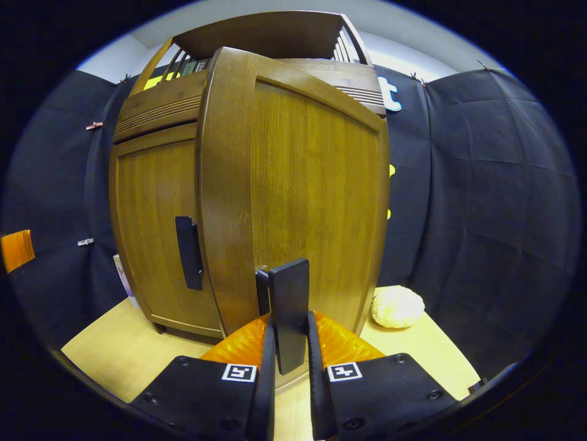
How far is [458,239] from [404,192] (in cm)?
36.5

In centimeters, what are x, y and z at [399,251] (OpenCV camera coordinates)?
(48.6, 15.7, 79.1)

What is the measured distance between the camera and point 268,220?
0.411 ft

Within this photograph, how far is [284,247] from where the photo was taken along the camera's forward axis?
0.447 ft

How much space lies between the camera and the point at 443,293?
2.221 feet

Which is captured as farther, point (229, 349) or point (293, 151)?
point (293, 151)

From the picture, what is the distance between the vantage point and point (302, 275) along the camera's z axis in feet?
0.36

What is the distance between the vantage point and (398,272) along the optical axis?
0.82 m

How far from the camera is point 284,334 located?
10.2 cm

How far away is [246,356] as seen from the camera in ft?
0.23

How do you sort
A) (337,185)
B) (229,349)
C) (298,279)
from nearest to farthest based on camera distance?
(229,349) < (298,279) < (337,185)

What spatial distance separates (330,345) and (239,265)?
7.1 centimetres

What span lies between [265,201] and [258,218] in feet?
0.04

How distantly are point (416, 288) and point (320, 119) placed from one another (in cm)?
106.6

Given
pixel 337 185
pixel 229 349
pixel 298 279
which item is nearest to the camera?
pixel 229 349

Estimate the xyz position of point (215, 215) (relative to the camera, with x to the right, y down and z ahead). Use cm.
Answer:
(-3.9, -0.3, 9.2)

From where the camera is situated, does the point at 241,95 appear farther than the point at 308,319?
No

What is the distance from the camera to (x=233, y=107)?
84 millimetres

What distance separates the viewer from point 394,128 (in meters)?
0.65

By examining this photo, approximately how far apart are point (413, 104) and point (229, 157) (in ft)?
3.08

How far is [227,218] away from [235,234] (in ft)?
0.04

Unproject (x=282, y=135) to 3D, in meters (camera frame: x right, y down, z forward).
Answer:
(-0.007, -0.065, 0.121)
